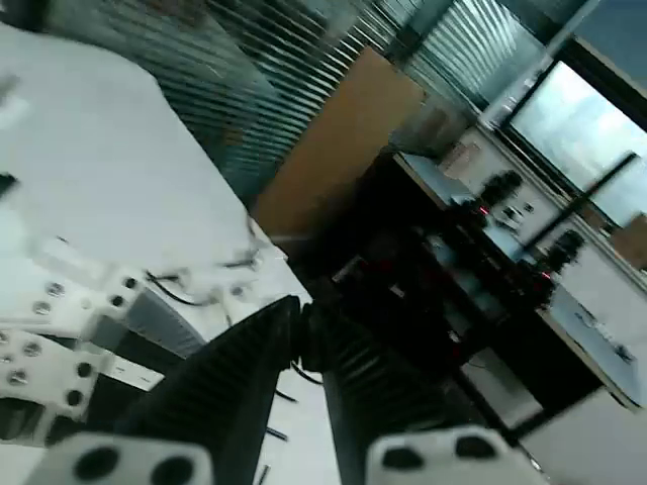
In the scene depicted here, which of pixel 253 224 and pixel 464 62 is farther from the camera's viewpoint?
pixel 464 62

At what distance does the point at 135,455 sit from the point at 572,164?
2.65m

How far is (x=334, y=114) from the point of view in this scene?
1.44 meters

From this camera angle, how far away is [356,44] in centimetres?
131.6

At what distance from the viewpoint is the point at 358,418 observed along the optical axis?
8.3cm

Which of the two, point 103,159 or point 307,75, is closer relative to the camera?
point 103,159

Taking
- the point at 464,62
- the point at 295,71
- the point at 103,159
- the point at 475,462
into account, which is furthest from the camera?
the point at 464,62

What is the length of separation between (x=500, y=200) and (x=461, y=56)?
60.1 cm

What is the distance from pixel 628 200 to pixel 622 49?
702 mm

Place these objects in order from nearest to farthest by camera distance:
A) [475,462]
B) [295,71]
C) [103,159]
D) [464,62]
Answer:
1. [475,462]
2. [103,159]
3. [295,71]
4. [464,62]

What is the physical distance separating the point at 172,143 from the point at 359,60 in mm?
799

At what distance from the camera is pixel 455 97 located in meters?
1.92

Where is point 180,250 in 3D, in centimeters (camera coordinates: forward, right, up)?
(55.4, -16.5, -1.7)

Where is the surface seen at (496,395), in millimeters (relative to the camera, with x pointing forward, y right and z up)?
(2093, 813, -726)

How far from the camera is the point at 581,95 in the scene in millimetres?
2276

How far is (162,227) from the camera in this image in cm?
56.1

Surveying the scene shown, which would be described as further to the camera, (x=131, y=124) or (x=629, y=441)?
(x=629, y=441)

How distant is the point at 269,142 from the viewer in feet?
4.49

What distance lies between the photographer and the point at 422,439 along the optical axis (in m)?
0.08

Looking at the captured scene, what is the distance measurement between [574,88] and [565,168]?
391 mm

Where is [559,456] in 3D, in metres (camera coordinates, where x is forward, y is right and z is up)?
(2.165, 1.139, -1.039)

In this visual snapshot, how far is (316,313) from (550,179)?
2559mm

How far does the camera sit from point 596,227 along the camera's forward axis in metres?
2.12
